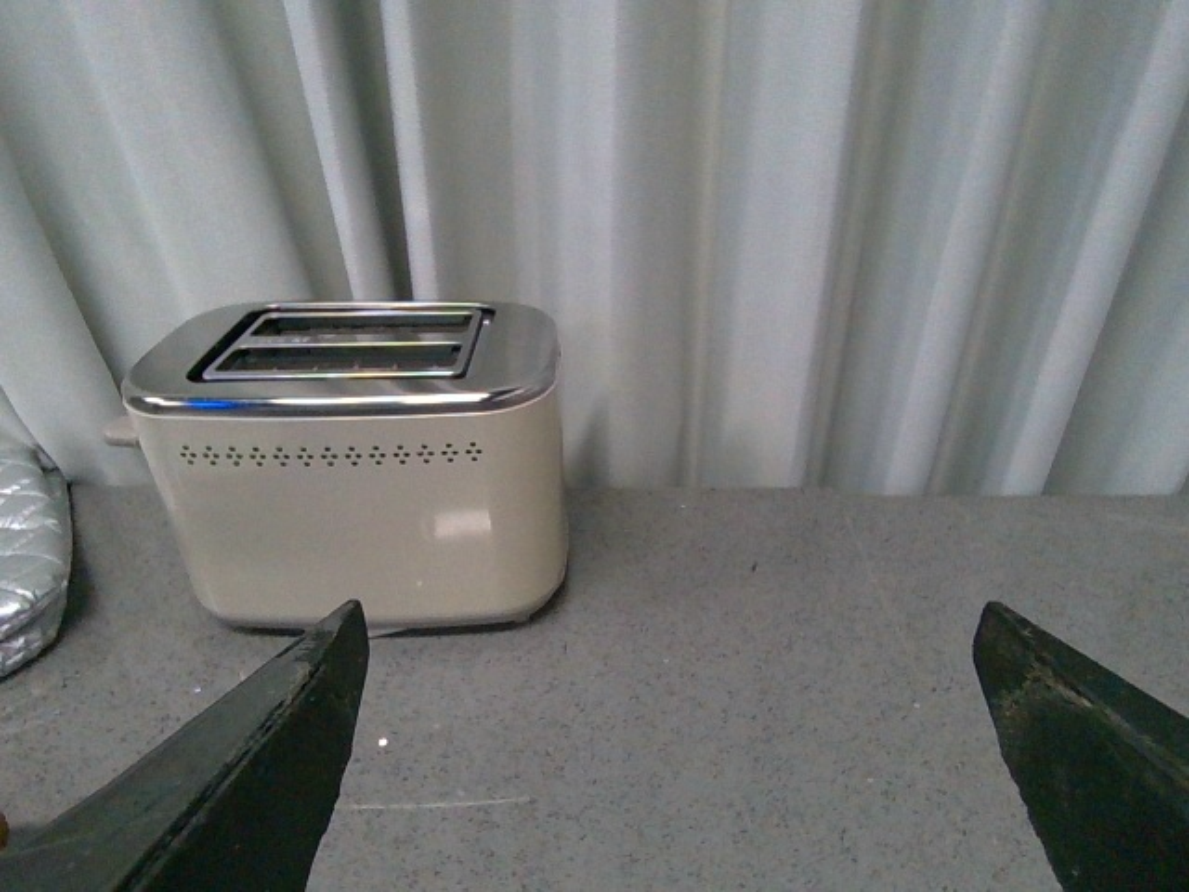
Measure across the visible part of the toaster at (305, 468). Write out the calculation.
True size ~ 23.5 cm
Edge pixels: (153, 475), (559, 458)
Apparent size = sqrt((559 - 153)**2 + (475 - 458)**2) = 406 px
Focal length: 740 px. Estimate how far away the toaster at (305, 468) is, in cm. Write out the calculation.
Depth = focal length * true size / apparent size = 740 * 23.5 / 406 = 42.8 cm
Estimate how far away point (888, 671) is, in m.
0.458
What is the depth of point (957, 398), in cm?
61.2
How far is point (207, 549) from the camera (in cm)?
44.6
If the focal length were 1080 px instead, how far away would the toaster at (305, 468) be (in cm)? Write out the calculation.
Depth = focal length * true size / apparent size = 1080 * 23.5 / 406 = 62.5 cm
